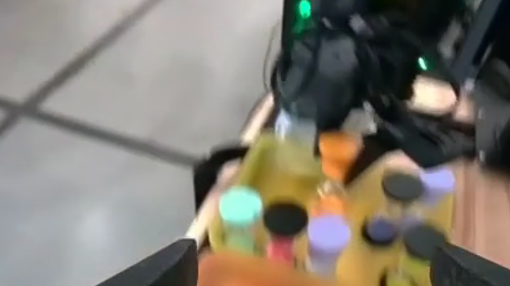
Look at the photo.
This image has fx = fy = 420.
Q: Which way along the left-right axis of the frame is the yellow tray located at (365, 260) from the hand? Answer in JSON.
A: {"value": "right"}
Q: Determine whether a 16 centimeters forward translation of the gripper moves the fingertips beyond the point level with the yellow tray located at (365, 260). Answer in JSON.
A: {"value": false}
